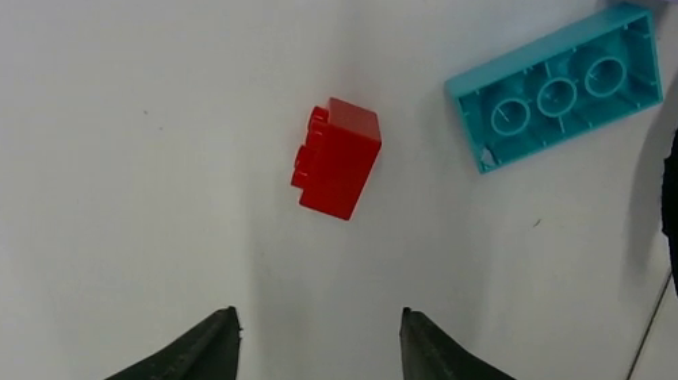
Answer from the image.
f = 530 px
If a vertical line is drawn on the image halfway between the teal lego at (589, 75) and the red lego at (336, 157), is the red lego at (336, 157) to its left or right?
Left.
Which side edge of the image, left or right, would the teal lego at (589, 75) reach if pushed sideways along the longest route out?
Left.
